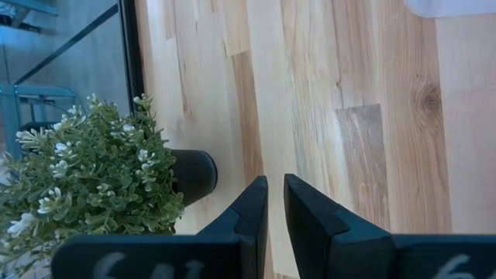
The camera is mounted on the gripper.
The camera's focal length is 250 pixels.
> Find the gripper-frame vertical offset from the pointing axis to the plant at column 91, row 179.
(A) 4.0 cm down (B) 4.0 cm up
(A)
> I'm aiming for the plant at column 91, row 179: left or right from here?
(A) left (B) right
(A)
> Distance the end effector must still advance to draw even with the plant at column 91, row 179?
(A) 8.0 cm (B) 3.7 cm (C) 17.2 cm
(A)
